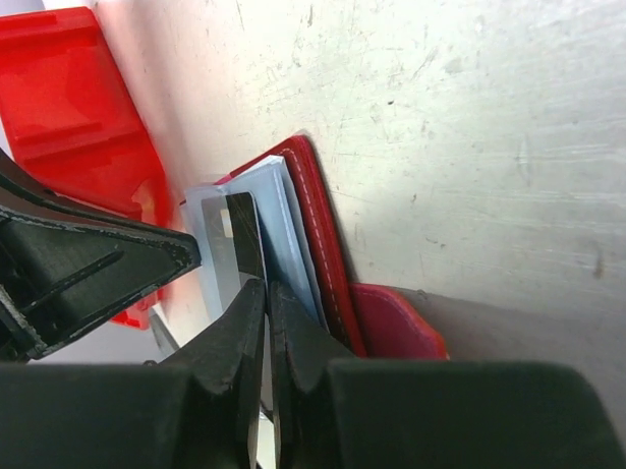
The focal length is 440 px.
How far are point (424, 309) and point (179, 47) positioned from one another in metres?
0.143

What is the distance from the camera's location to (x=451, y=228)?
0.082 m

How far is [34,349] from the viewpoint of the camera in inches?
7.41

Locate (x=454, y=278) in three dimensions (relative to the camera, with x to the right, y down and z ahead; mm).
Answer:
(26, 8, 86)

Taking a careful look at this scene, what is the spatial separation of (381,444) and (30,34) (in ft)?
1.090

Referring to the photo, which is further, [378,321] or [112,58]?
[112,58]

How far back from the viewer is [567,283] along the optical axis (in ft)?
0.217

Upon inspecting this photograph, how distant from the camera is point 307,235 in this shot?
121mm

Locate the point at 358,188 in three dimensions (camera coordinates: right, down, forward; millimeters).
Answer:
(10, -10, 102)

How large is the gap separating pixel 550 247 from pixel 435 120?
0.089 feet

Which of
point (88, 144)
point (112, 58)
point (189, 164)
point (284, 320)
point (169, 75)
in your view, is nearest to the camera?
point (284, 320)

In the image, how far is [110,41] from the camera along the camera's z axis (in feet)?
0.928

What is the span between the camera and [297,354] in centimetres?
8.4

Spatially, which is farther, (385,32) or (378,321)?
(378,321)

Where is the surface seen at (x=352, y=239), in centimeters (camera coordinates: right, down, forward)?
(1.0, 0.1, 11.1)

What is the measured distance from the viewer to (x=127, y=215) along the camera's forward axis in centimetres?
25.0

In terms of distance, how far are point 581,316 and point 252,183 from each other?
0.098 m

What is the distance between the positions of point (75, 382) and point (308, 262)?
0.093 meters

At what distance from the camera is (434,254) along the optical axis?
88mm

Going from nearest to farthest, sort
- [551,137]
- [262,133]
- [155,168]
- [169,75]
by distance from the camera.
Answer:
[551,137] → [262,133] → [169,75] → [155,168]

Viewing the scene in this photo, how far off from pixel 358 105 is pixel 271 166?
0.129 ft

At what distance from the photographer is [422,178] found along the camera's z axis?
0.084m
